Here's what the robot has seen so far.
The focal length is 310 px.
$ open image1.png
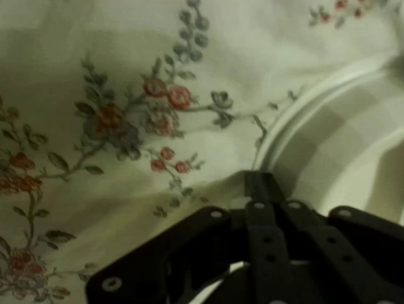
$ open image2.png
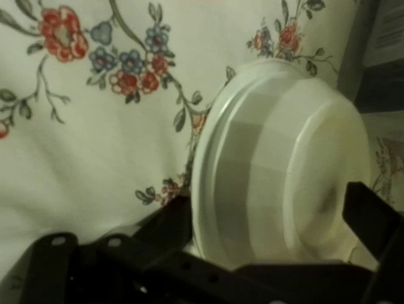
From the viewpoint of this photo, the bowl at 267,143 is one hundred twenty-eight millimetres away.
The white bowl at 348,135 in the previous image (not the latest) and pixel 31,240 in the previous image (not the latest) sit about one hundred seventy-two millimetres from each other.
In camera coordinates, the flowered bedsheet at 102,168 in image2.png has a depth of one hundred ten millimetres.
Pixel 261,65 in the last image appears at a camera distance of one hundred fifty-six millimetres.
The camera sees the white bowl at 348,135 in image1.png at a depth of one hundred forty-three millimetres.
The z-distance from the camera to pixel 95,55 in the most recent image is one hundred five millimetres.
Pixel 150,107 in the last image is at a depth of one hundred twenty millimetres.
